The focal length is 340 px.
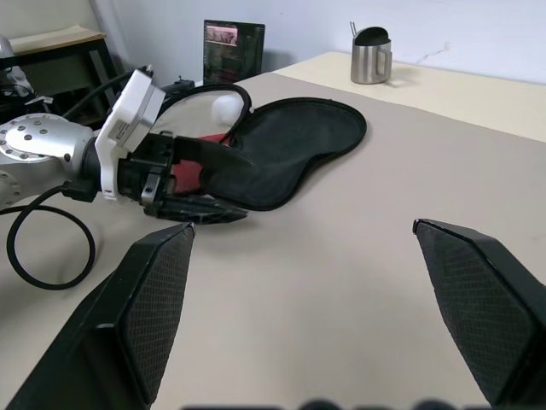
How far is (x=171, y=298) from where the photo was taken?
8.3cm

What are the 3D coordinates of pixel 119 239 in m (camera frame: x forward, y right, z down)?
(0.358, -0.166, 0.039)

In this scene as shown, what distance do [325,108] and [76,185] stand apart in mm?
385

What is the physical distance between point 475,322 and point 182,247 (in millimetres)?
75

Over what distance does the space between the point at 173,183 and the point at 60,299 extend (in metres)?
0.150

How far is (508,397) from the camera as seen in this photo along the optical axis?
0.064 metres

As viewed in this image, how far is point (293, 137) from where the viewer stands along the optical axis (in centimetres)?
47.2

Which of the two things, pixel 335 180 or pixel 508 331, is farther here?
pixel 335 180

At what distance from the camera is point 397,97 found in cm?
56.7

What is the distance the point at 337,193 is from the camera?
375mm

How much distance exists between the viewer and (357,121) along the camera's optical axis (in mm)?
486

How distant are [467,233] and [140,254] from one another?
0.078 m

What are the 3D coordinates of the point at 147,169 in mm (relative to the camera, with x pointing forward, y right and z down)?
(278, -105, -29)

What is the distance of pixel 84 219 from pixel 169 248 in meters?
0.362

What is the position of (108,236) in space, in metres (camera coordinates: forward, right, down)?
(0.363, -0.180, 0.035)

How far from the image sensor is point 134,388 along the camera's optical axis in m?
0.064

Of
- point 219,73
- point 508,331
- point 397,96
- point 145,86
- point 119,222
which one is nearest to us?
point 508,331

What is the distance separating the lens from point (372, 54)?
1.968 ft

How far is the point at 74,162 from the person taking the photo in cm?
27.1

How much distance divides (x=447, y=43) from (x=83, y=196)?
0.667 metres

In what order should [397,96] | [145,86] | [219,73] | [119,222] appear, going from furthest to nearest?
1. [219,73]
2. [397,96]
3. [119,222]
4. [145,86]

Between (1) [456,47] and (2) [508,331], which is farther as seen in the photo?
(1) [456,47]

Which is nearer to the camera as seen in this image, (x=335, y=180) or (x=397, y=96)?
(x=335, y=180)
